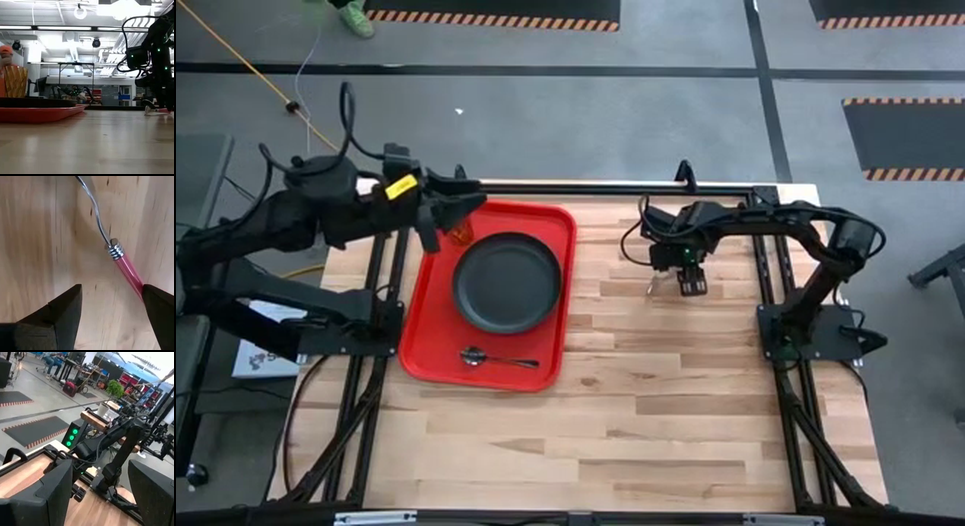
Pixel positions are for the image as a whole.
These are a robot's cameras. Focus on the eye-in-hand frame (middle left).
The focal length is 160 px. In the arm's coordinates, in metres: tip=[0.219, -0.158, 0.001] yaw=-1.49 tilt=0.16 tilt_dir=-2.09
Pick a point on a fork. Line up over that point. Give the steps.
Fork: at (122, 263)
Going straight down, the gripper lands at: (110, 279)
Offset right in the picture ≈ 0.006 m
Offset up in the picture ≈ 0.018 m
Picture right, in the arm's axes = (cos(yaw), sin(yaw)) = (cos(-1.49), sin(-1.49)) = (0.081, -0.997)
Picture up, in the arm's axes = (-sin(yaw), cos(yaw)) = (0.997, 0.081)
Move = offset right × picture right + offset up × picture up = 0.006 × (0.081, -0.997) + 0.018 × (0.997, 0.081) = (0.018, -0.005) m
Target = tip + move = (0.219, -0.158) + (0.018, -0.005) = (0.237, -0.163) m
Distance to move = √(0.018² + (-0.005)²) = 0.019 m
Lined up before the move (within 0.02 m)? 0.019 < 0.02, so yes
